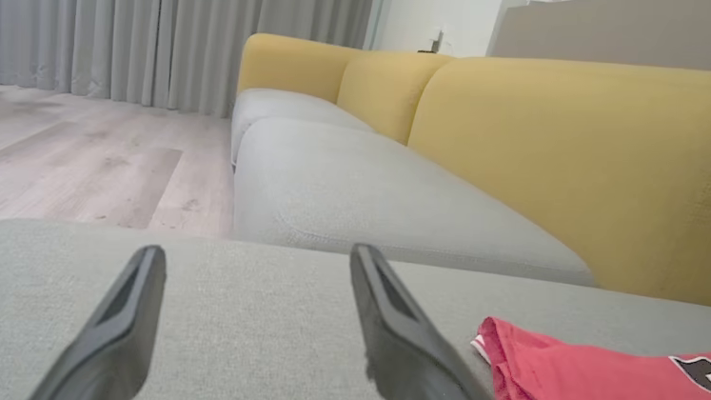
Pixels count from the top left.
**At what distance from the camera does the spot at pixel <258, 46> appear? Give it in feet.**
roughly 9.0 feet

**Please identify which of the spot at pixel <283, 50> and the spot at pixel <431, 153> is nearest the camera.**
the spot at pixel <431, 153>

**what is distance of the spot at pixel <195, 18> to the camera
Give it in feet.**
roughly 10.9 feet

**Is the spot at pixel <57, 19> nearer the camera than the spot at pixel <336, 299>, or is it the reverse?**
the spot at pixel <336, 299>

